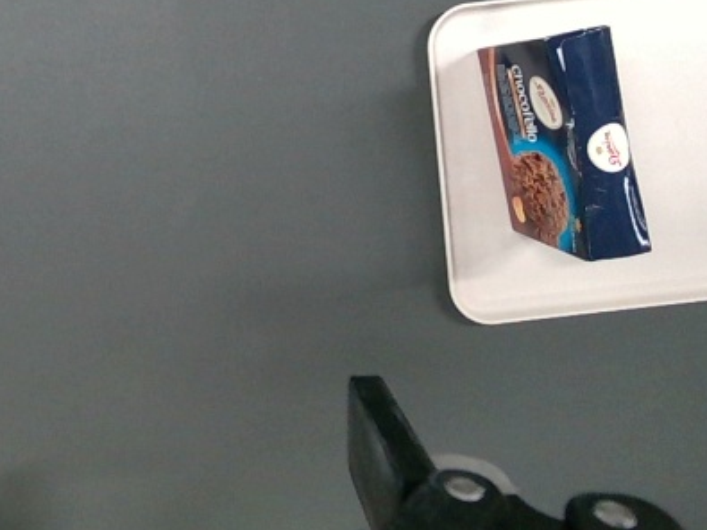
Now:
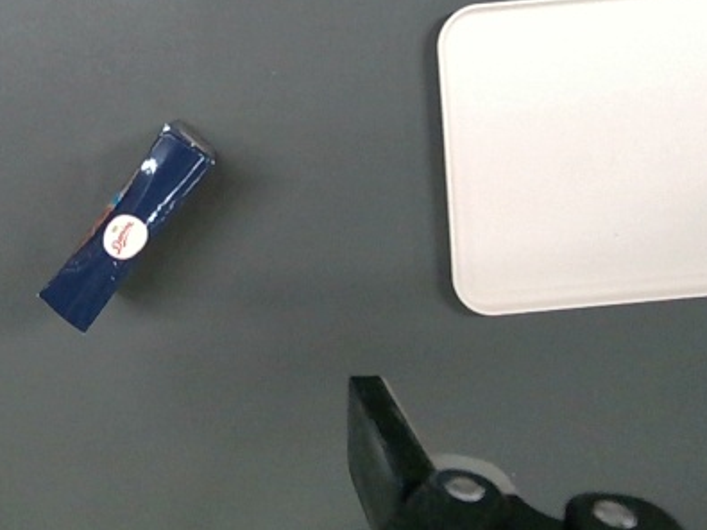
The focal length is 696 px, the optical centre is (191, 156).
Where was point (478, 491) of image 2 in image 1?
on the gripper
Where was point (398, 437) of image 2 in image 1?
on the gripper
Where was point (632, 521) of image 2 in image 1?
on the gripper
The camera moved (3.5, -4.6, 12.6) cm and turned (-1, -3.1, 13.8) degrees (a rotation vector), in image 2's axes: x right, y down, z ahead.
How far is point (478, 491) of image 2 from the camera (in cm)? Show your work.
In image 1: it moves with the camera, so can't triangulate
Estimated depth ≈ 10.2 cm
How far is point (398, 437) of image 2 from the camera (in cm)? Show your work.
In image 1: it moves with the camera, so can't triangulate
Estimated depth ≈ 12.0 cm
